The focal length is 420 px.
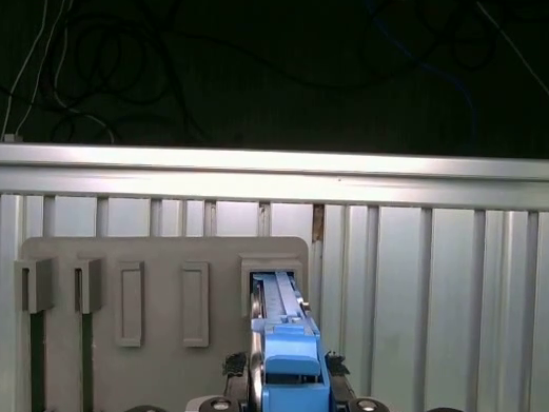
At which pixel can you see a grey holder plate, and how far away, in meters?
(164, 261), 0.294 meters

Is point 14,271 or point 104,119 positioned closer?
point 14,271

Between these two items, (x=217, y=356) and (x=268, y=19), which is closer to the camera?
(x=217, y=356)

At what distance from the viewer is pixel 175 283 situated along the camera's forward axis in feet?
0.963

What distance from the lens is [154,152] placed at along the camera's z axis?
11.89 inches

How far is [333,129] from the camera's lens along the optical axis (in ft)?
3.758

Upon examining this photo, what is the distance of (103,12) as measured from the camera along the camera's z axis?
1120 millimetres

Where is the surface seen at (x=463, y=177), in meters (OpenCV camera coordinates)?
(0.139, -0.021, 0.314)

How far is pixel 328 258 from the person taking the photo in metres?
0.310

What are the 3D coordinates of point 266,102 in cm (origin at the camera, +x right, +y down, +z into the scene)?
(-2.4, -27.9, 113.4)

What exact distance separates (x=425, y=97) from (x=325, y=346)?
1006 millimetres

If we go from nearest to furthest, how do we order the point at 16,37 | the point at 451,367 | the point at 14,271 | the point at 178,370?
the point at 14,271 → the point at 178,370 → the point at 451,367 → the point at 16,37

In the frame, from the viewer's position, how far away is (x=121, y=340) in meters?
0.283

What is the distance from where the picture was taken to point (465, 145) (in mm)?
1166

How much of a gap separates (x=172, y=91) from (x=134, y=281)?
0.934m

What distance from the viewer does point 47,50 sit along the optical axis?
1.122 meters

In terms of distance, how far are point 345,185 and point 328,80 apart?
2.939ft

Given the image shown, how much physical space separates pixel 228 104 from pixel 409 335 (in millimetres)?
927

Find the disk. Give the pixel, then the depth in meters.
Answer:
[277, 291], 0.212 meters
